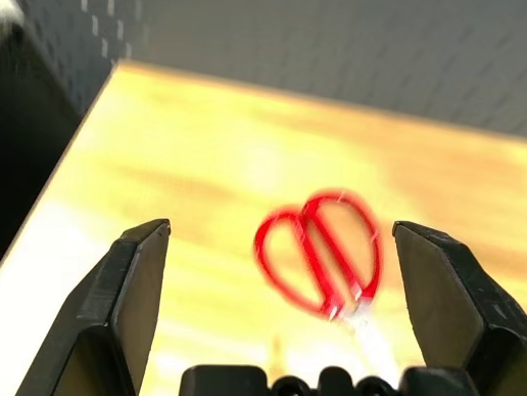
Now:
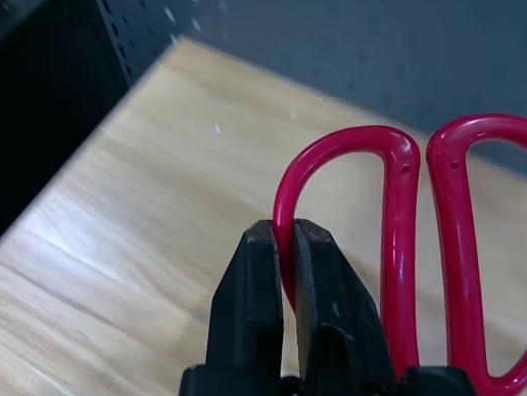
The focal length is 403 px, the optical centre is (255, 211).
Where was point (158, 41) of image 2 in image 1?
[101, 69]
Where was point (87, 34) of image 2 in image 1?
[31, 80]
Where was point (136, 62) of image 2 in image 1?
[85, 91]
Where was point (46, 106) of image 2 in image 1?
[10, 153]
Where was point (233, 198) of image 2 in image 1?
[191, 173]
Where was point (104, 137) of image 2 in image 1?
[77, 153]
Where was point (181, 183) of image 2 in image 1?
[148, 172]
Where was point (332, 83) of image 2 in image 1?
[246, 69]
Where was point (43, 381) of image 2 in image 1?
hidden
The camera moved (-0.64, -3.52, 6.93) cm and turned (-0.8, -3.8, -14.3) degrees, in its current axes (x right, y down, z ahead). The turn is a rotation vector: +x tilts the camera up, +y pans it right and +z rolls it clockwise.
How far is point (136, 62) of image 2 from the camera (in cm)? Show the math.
Same point in image 1: (85, 91)
Lens distortion: small
Without the rotation = (85, 91) rotated by (0.8, 3.8, 14.3) degrees = (149, 53)
Shift in x = 149 - 136 = 13 px
Pixels from centre = 149 - 255 = -106 px
Depth = (focal length · move right - pixels from centre · move ahead) / shift = (403 · (-0.64) - (-106) · 6.93) / 13 = (-257.92 - (-734.58)) / 13 = 476.66 / 13 = 36.7 cm
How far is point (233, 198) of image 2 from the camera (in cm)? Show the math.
Same point in image 1: (191, 173)
Lens distortion: small
Without the rotation = (191, 173) rotated by (0.8, 3.8, 14.3) degrees = (230, 156)
Shift in y = 156 - 198 = -42 px
Pixels from centre = 156 - 211 = -55 px
Depth = (focal length · move down - pixels from centre · move ahead) / shift = (403 · (-3.52) - (-55) · 6.93) / (-42) = (-1418.56 - (-381.15)) / (-42) = -1037.41 / (-42) = 24.7 cm
